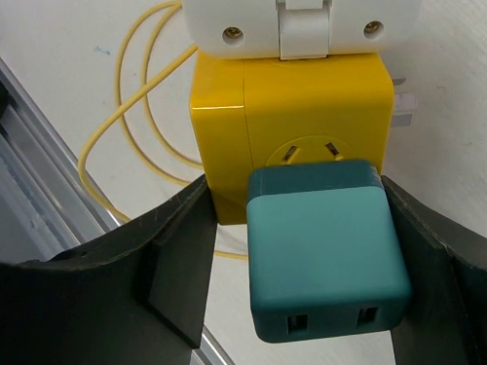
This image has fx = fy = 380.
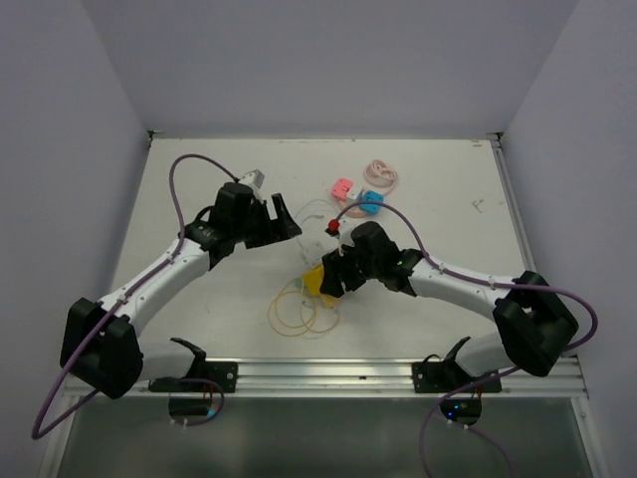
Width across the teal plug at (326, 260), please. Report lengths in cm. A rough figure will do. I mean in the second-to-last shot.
4 centimetres

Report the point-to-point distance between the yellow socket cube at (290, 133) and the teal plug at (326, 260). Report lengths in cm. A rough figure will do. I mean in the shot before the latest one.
4 centimetres

